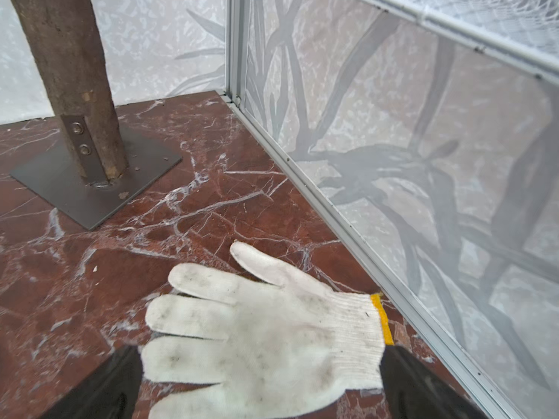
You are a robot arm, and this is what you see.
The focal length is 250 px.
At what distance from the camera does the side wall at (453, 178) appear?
0.261 m.
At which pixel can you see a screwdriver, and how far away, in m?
Not in view.
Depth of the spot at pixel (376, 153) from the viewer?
0.322 m.
